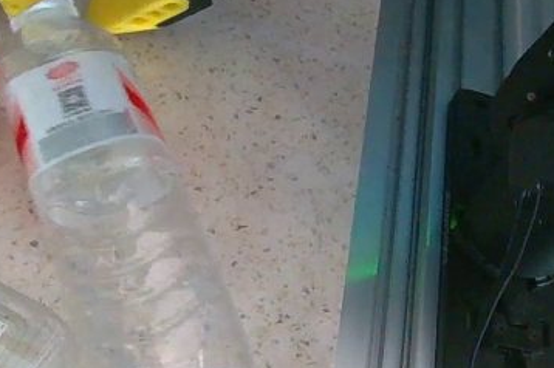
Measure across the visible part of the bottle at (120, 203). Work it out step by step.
True size ≈ 5.8 cm
Endpoints: (47, 233), (180, 179)
Size in the image = √((180 - 47)² + (233 - 179)²) = 144 px
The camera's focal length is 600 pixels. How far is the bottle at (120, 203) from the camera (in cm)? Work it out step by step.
Depth = focal length · true size / size in the image = 600 · 5.8 / 144 = 24.2 cm
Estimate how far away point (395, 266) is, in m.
0.34
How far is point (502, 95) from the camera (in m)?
0.25
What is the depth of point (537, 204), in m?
0.26
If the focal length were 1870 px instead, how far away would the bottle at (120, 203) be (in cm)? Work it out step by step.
Depth = focal length · true size / size in the image = 1870 · 5.8 / 144 = 75.3 cm
